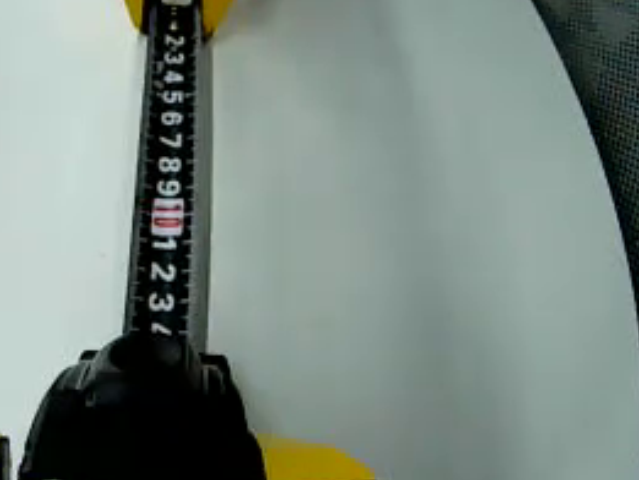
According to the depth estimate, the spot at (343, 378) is 173 millimeters from the camera.
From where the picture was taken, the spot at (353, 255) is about 191 millimeters away.
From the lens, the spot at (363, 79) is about 224 millimeters away.
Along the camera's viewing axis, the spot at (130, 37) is 209 millimeters out.
